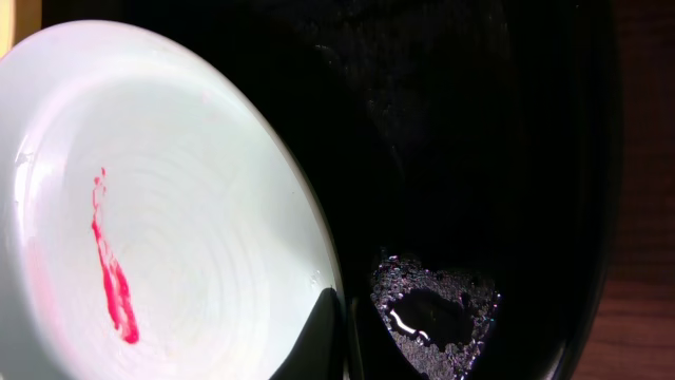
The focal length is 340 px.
(1) From the camera's viewpoint, is the point at (66, 120) closer in than the point at (644, 92)? Answer yes or no.
Solution: no
(2) How far into the scene is the plate @ (158, 211), counting from the camera?
Solution: approx. 0.128 m
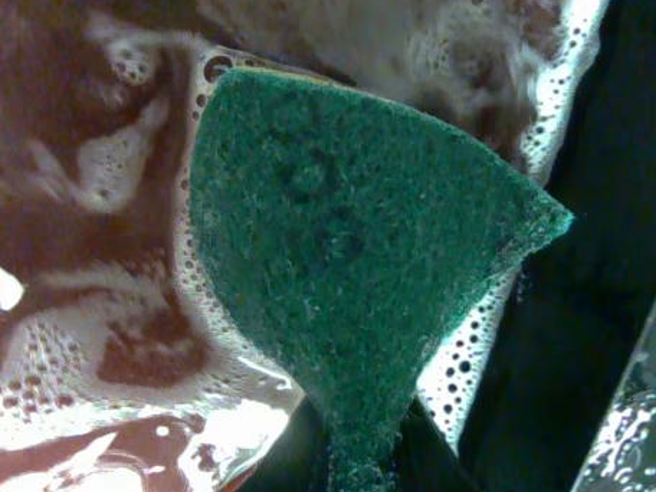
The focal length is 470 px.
(3) From the camera's viewpoint, is the green sponge @ (344, 256) closer in than the point at (199, 348)? Answer yes or no.
Solution: yes
(4) How far into the scene is the point at (92, 76), counting from the camera?
Solution: approx. 0.079 m
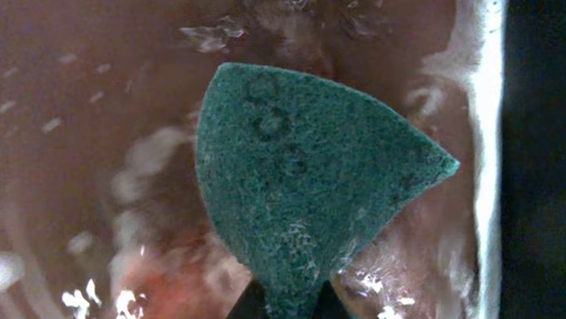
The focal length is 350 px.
(5) From the camera's viewpoint, is the green sponge @ (308, 201) closer in than the point at (411, 264)? Answer yes or no.
Solution: yes
(6) How far into the scene is the point at (202, 59), counting from the camera?
Solution: approx. 0.103 m
